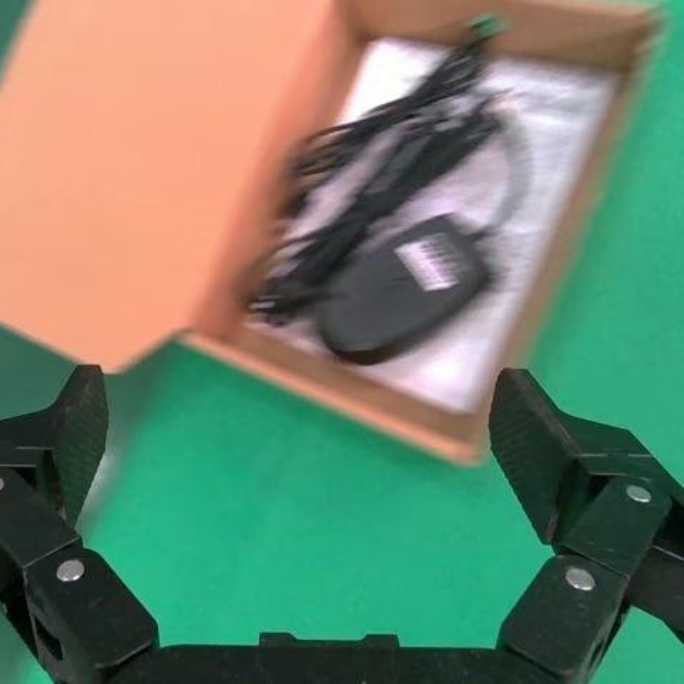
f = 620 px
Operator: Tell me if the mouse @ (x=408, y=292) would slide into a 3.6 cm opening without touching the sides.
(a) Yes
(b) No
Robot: (b) No
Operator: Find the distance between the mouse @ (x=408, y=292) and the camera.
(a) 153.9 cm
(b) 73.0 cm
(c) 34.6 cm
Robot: (c) 34.6 cm
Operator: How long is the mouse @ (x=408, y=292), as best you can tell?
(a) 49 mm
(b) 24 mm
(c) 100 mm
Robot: (c) 100 mm
